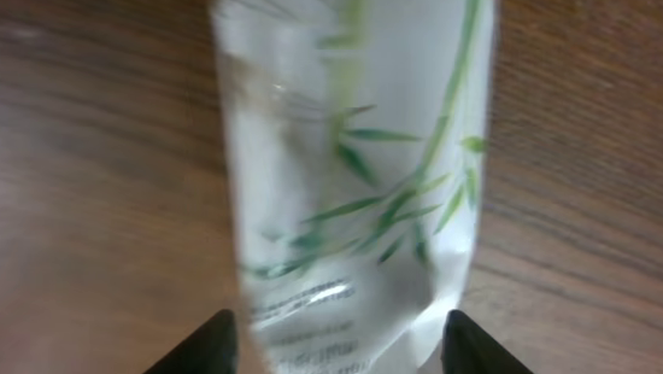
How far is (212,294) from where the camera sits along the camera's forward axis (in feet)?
0.431

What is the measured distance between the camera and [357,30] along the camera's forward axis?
0.297 feet

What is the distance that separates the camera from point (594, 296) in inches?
5.35

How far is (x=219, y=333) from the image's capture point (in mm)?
83

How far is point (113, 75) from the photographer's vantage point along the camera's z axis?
101mm

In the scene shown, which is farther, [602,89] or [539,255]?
[539,255]

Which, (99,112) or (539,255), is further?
(539,255)

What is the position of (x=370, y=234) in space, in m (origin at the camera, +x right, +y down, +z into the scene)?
(0.011, 0.013, 0.107)

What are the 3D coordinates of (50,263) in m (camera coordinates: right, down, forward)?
(-0.090, 0.024, 0.124)

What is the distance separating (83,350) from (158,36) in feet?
0.379

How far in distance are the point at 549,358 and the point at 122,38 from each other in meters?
0.178

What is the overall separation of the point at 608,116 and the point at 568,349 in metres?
0.091

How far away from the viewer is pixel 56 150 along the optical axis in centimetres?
10.9

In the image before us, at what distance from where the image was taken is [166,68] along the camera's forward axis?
100mm

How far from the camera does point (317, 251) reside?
0.108m

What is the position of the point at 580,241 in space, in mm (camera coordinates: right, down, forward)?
(81, 18, 126)

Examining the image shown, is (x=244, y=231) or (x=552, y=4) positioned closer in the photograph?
(x=552, y=4)

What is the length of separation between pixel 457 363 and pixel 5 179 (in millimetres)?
130

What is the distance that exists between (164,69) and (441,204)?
8.2 centimetres

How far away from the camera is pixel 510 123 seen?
0.109 metres

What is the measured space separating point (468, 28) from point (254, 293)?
9.2 cm
